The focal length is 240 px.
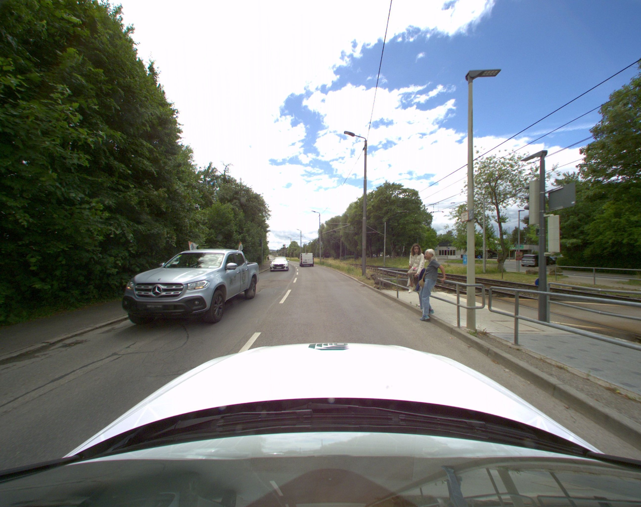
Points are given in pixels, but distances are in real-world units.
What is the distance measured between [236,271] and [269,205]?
31625 millimetres

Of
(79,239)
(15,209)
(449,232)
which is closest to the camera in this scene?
(15,209)

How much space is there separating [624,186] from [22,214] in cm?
2456

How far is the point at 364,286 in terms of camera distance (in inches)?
444

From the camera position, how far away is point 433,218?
5872 cm

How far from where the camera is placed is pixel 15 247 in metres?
4.99

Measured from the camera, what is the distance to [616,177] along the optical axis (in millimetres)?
14076

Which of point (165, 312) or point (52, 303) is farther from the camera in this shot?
point (52, 303)

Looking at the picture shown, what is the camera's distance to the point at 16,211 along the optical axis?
5.08 metres

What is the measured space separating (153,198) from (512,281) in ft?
68.9

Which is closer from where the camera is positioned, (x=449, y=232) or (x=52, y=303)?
(x=52, y=303)

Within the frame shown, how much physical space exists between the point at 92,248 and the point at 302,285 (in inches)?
315

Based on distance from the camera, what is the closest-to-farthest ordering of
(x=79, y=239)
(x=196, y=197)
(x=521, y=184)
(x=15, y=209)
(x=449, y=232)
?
1. (x=15, y=209)
2. (x=79, y=239)
3. (x=196, y=197)
4. (x=521, y=184)
5. (x=449, y=232)

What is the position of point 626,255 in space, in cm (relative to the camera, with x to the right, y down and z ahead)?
(3053, 29, 2428)

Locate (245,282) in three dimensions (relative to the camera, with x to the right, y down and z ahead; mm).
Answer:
(-2618, 970, 7883)

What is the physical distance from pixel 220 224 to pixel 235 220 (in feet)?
5.22

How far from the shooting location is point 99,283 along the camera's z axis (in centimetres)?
742

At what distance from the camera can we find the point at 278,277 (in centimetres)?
1745

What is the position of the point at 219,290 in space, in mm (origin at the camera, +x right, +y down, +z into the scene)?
(-2520, 912, 5757)

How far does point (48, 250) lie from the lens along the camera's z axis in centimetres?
558

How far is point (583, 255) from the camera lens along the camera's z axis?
27709mm

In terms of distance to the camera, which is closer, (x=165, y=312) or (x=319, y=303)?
(x=165, y=312)

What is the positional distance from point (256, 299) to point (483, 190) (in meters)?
26.8
